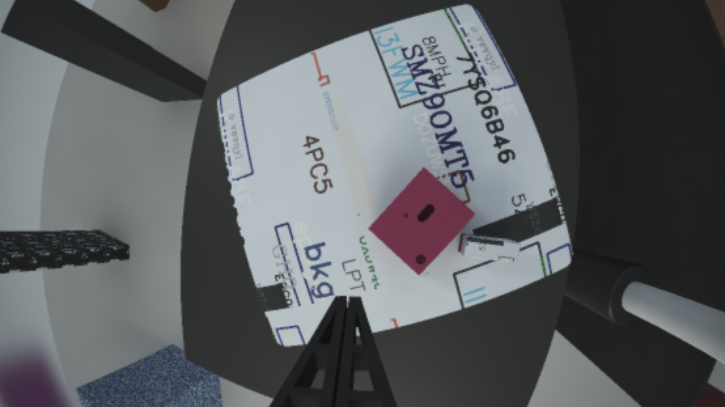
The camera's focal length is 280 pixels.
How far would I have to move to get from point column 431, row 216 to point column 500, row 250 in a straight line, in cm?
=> 8.3 cm
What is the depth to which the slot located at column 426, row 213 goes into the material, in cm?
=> 1.8 cm
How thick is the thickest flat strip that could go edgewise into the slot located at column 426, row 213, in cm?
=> 1.0 cm
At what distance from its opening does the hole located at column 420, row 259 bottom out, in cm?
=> 0.6 cm
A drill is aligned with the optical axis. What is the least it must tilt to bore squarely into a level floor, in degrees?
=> 10°
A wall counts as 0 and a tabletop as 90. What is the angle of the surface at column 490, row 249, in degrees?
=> 90°
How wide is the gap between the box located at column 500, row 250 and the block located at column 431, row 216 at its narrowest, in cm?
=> 0.9 cm
